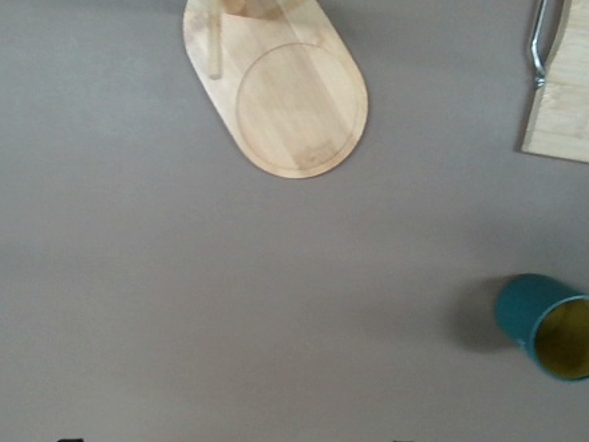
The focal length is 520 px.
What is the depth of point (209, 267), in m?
0.563
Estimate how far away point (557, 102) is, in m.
0.490
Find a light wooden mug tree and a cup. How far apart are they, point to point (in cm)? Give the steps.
Light wooden mug tree: pixel (280, 75), depth: about 50.4 cm
Cup: pixel (565, 328), depth: about 53.3 cm
Gap in the image plane: about 38.7 cm
Depth gap = 53.3 - 50.4 = 2.9 cm
Straight-line distance = sqrt(gap in the image plane^2 + depth gap^2) = sqrt(38.7^2 + 2.9^2) = 38.8 cm
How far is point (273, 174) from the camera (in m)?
0.536
